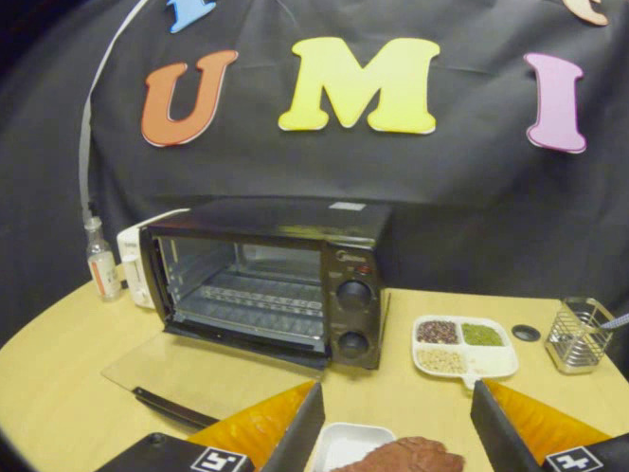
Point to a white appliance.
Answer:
(132,263)

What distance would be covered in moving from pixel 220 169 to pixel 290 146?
0.630ft

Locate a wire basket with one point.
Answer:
(579,336)

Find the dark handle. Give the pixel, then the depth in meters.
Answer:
[170, 407], 0.256 meters

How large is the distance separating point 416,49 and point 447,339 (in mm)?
718

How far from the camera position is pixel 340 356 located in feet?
1.134

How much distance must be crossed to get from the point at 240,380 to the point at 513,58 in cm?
92.4

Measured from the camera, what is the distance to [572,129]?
0.485m

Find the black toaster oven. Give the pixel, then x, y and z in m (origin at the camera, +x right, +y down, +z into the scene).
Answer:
[278,281], at (-0.068, 0.093, 0.562)

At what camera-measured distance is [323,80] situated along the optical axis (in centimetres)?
63.6

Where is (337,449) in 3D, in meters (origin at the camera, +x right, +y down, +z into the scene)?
(0.004, 0.223, 0.216)

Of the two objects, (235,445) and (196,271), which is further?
(196,271)

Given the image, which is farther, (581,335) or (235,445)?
(581,335)

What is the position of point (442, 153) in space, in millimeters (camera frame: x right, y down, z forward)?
(266, -215, 601)

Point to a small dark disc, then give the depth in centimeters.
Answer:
[526, 333], 39.4 centimeters

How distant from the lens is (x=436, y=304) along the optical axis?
524mm

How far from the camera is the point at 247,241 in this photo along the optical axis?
1.148 ft

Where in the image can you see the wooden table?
[61, 385]

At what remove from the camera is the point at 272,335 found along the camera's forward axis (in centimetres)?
40.2

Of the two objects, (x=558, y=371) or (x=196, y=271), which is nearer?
(x=558, y=371)

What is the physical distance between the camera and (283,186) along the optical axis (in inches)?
27.86

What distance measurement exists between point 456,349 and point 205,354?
1.230 ft

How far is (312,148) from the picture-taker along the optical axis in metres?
0.675
